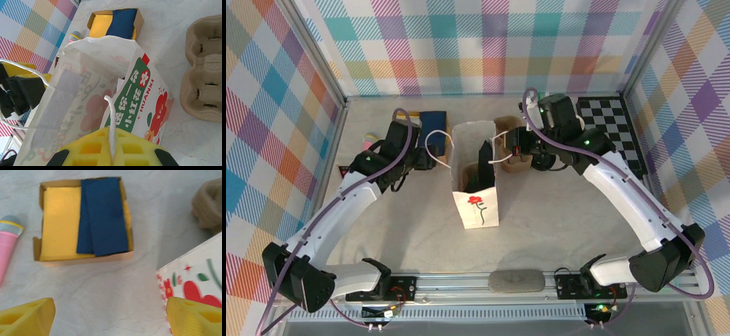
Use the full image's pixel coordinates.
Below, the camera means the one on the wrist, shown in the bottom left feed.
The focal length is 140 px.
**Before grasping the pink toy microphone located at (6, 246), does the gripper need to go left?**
Yep

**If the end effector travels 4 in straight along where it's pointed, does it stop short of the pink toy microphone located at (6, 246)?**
Yep

